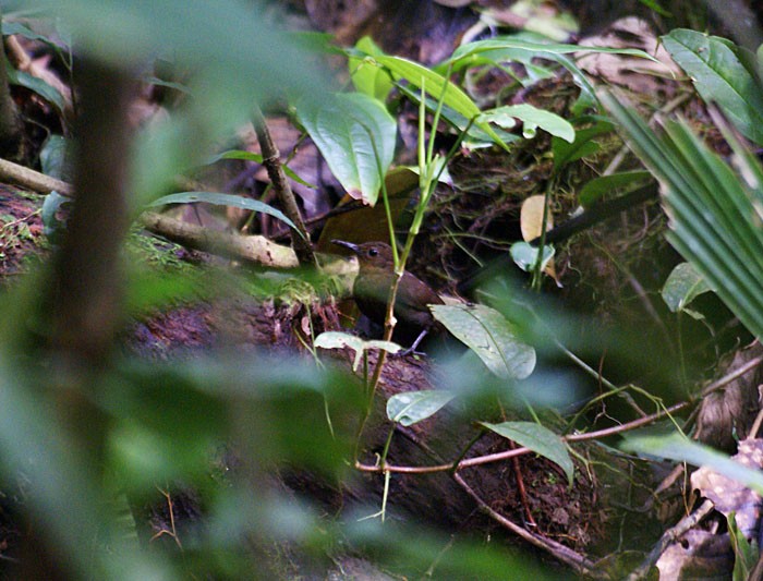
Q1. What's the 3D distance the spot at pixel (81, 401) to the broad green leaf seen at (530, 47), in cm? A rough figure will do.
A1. Roughly 61 cm

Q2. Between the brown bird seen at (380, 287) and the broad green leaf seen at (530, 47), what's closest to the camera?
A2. The broad green leaf

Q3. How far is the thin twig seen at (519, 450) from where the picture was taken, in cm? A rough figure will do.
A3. Roughly 102 cm

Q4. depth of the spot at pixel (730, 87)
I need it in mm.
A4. Roughly 1038 mm

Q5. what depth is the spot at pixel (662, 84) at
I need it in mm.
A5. Roughly 1577 mm

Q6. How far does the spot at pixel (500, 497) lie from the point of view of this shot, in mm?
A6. Roughly 1025 mm

